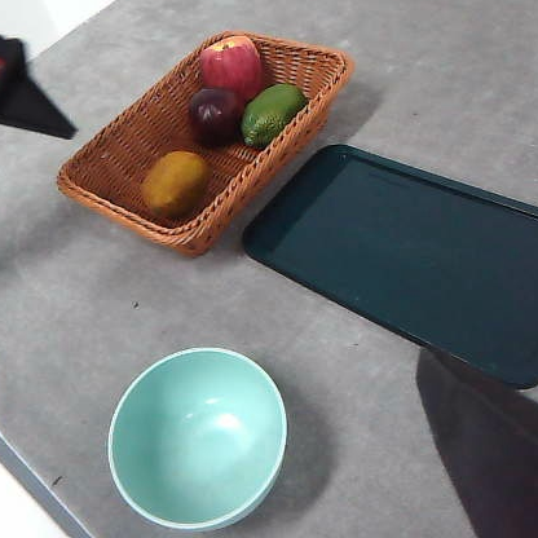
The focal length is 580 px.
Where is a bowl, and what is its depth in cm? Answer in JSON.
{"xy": [199, 422], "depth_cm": 42.7}
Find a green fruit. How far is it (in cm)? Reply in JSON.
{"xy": [274, 107], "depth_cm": 57.6}
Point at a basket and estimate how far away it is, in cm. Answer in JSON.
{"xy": [105, 172], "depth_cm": 61.8}
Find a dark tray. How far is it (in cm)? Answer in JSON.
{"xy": [486, 278], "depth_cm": 46.1}
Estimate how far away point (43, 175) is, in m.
0.695
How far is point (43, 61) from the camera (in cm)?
88.2
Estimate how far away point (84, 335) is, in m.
0.524
